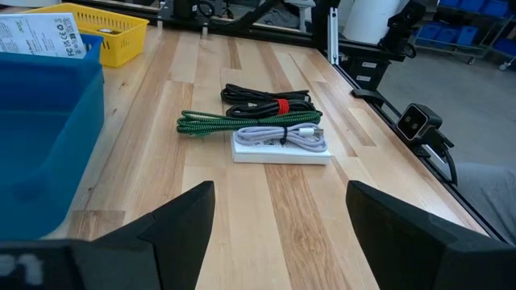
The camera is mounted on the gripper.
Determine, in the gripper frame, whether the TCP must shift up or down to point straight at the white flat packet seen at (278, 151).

Down.

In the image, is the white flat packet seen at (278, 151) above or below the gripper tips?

Above.

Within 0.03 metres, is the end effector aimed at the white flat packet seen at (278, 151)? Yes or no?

No.

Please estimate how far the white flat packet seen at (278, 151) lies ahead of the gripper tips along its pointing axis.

208 millimetres.

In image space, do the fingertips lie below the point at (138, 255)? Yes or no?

No.

